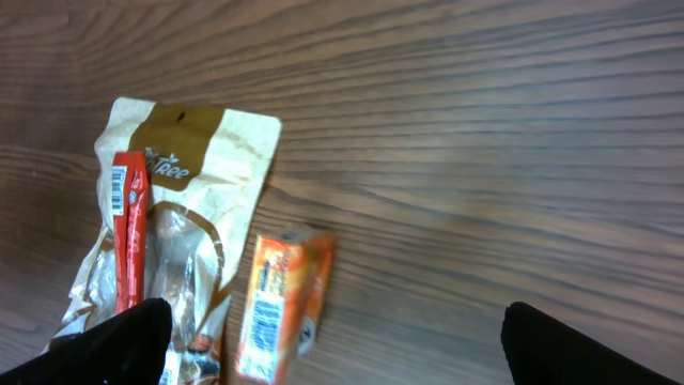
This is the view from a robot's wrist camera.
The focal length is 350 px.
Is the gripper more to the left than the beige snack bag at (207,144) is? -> no
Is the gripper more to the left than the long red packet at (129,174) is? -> no
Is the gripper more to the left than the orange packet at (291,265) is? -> no
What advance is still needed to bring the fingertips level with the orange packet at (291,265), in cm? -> 6
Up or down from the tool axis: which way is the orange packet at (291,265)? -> down
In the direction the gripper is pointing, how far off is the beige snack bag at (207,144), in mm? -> 148
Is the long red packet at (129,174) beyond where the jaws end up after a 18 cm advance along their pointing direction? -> no
